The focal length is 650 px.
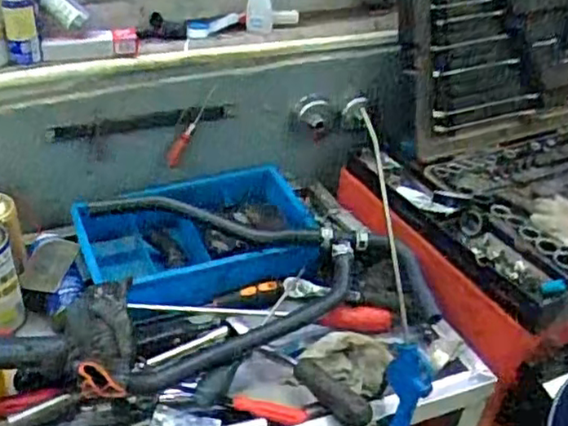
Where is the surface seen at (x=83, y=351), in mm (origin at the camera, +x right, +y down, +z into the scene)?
(-232, 160, 725)

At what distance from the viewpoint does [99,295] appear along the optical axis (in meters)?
0.804

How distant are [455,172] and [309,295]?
364 millimetres

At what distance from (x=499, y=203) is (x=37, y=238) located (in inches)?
29.00

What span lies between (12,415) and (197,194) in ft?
1.473

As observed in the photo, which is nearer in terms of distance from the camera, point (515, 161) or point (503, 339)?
point (503, 339)

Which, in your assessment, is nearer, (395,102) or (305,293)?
(305,293)

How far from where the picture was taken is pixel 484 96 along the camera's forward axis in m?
1.271

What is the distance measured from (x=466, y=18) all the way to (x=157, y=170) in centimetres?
60.6

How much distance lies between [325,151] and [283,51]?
22.9 centimetres

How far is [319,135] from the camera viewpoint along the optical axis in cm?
119.9

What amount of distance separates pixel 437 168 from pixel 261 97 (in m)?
0.327

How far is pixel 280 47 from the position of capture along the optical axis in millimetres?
1095

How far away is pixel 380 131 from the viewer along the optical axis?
119.3 cm

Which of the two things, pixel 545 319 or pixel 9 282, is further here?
pixel 545 319

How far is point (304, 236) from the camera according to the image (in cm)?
99.8

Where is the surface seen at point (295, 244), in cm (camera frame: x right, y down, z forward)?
(1.5, 4.8, 100.3)

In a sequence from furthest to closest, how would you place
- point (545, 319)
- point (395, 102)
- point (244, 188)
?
point (395, 102) > point (244, 188) > point (545, 319)

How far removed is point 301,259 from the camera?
0.968 metres

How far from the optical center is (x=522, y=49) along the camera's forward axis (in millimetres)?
1315

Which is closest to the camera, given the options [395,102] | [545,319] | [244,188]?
[545,319]

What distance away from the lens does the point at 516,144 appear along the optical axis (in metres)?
1.270

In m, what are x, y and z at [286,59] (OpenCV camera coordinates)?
(0.001, -0.252, 1.088)
